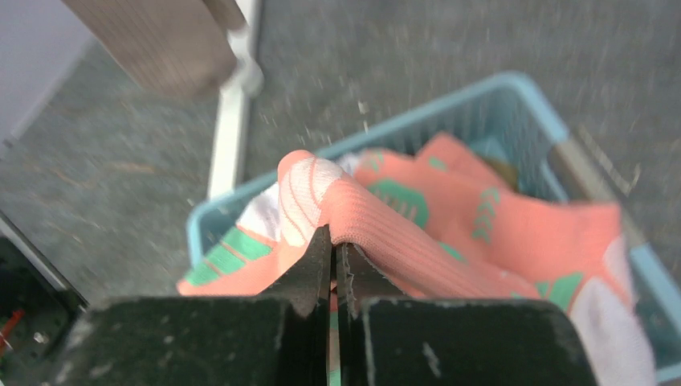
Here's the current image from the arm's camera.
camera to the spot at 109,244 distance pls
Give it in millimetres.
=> 421 mm.
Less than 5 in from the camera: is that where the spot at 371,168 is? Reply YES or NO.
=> NO.
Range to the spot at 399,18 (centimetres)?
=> 41.1 cm.
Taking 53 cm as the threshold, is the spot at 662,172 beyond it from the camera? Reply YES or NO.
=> NO.
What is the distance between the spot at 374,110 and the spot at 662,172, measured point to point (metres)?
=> 0.259 m.
